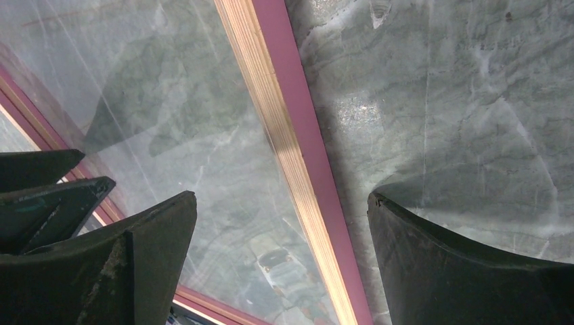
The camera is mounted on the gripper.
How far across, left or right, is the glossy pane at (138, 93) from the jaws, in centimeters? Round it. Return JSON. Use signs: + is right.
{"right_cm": -10}
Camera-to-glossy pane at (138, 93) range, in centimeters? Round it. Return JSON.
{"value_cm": 19}
